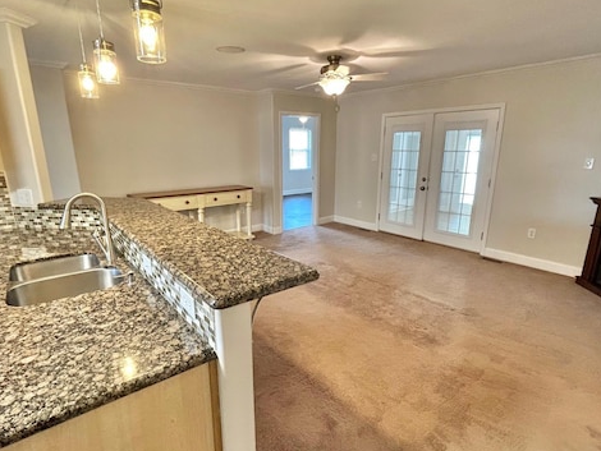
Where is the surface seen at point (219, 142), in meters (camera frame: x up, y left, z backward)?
(1.26, 1.24, -5.18)

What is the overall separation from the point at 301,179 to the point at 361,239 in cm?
428

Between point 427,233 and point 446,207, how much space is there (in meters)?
0.50

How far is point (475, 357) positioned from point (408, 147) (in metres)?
3.54

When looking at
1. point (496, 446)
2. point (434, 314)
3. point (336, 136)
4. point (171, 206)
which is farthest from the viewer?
point (336, 136)

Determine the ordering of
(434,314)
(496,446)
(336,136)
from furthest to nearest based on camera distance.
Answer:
(336,136) > (434,314) > (496,446)

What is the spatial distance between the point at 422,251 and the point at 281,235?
85.5 inches

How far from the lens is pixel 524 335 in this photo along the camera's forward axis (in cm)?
265

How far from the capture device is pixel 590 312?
3.01 m

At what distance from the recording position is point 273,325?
2827 mm

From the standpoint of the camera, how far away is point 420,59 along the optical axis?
11.3ft

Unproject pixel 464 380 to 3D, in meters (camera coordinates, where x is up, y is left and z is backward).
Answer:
(-1.00, -1.06, -2.15)

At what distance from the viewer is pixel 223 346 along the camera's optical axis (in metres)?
0.97

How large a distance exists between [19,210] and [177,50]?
1.88 metres

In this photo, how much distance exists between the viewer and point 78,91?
12.8 feet

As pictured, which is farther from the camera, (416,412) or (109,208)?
(109,208)

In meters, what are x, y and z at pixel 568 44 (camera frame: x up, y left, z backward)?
(1.57, -2.33, -2.97)

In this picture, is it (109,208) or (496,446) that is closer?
(496,446)

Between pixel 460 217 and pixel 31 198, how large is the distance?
4.76 metres

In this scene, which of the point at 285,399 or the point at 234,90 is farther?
the point at 234,90

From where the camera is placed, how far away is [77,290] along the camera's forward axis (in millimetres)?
1766

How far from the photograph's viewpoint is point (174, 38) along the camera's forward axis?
2814mm

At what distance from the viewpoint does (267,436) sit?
1.73 m
